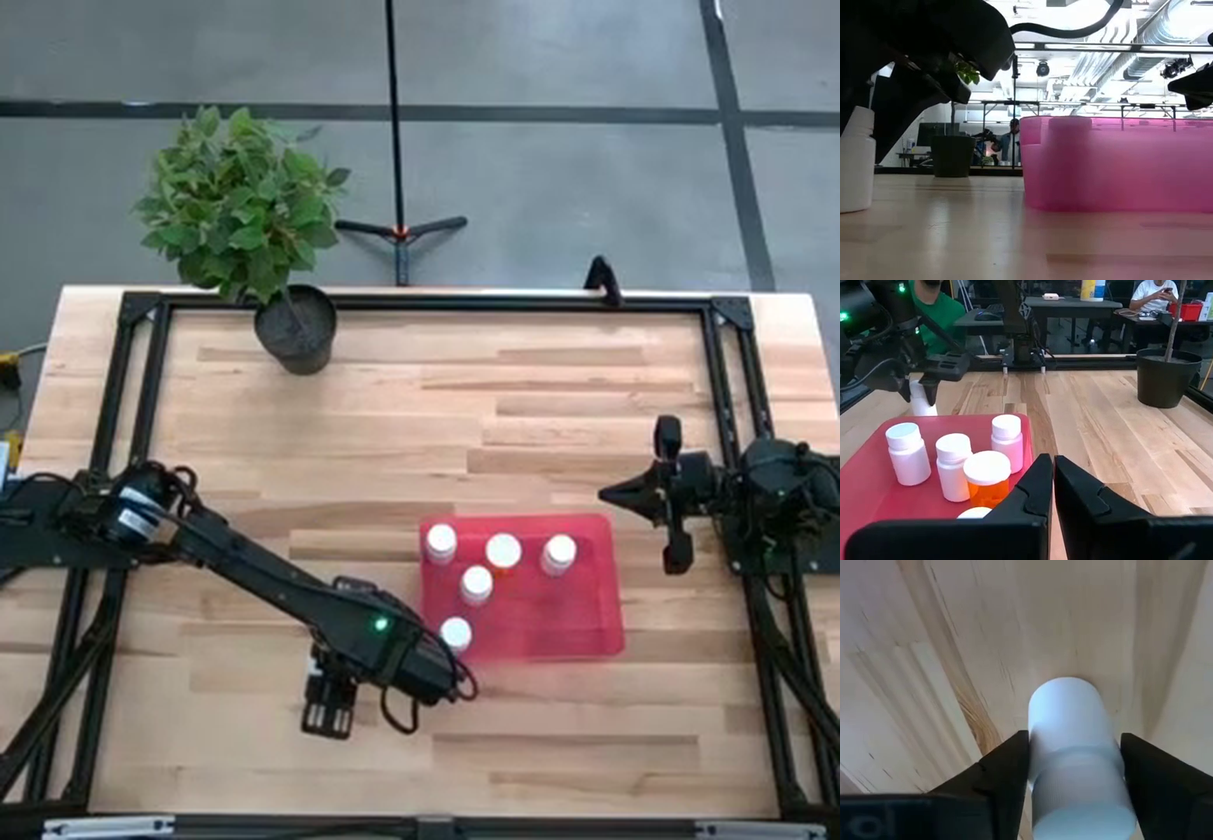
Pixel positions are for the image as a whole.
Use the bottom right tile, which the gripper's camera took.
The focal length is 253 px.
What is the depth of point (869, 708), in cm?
13.6
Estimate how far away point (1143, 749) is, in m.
0.088
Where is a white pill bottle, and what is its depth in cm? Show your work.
Position in the image: (1070, 726)
Endpoints: (1030, 765), (1121, 755)
Size in pixels = sqrt((1121 - 1030)^2 + (765 - 755)^2) = 92 px
Actual size ≈ 3.5 cm
Depth = focal length * actual size / size in pixels = 253 * 3.5 / 92 = 9.6 cm
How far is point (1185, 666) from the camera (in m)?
0.143
